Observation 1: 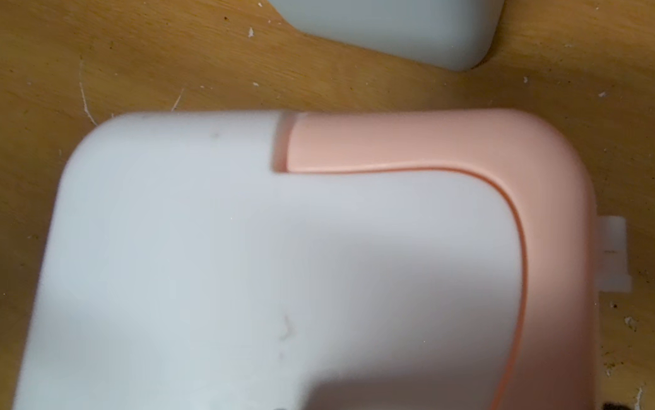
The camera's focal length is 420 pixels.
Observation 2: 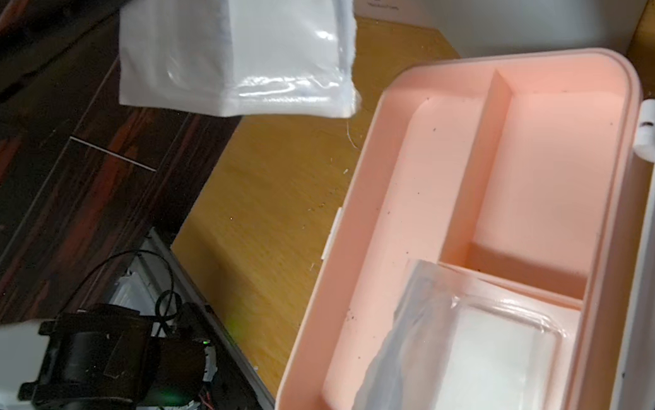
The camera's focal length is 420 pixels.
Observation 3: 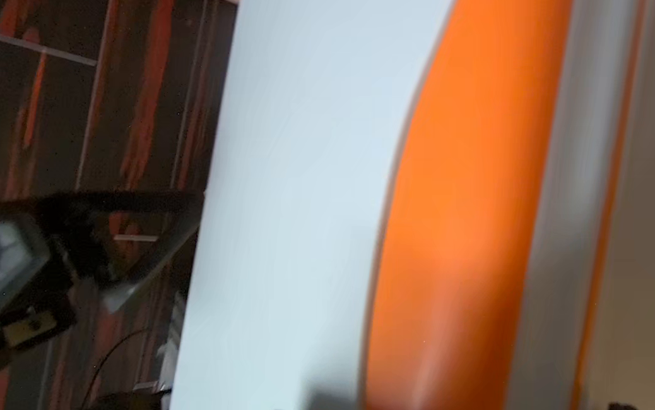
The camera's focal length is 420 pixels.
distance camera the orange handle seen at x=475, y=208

Approximately 2.7 inches.

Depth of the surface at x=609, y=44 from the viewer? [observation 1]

8.7 inches, roughly.

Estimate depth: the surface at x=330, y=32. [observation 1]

Its depth is about 11.2 inches.

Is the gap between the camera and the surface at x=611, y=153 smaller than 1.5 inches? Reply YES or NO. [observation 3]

NO

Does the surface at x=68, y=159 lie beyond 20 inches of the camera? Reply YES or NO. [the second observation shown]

YES

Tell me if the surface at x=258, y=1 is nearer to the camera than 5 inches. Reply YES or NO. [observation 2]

NO

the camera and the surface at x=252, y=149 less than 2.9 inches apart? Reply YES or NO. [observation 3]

NO

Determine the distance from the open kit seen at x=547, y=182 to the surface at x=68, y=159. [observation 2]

~27.3 inches

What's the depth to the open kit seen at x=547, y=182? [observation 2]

7.8 inches.

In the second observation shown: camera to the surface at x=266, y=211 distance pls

Roughly 22.5 inches from the viewpoint.

